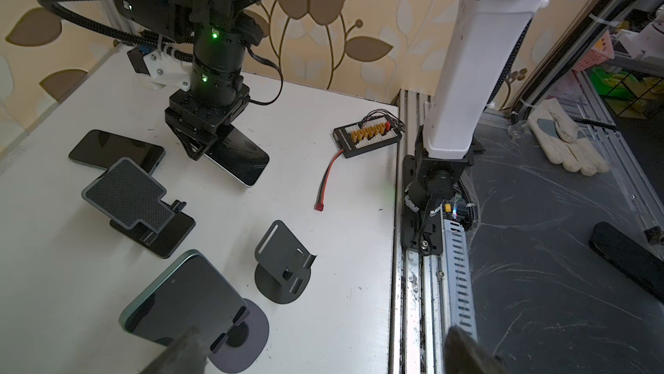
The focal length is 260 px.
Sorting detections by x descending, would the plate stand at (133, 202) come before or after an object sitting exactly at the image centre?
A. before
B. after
B. after
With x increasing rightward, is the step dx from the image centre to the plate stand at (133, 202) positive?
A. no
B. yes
A. no
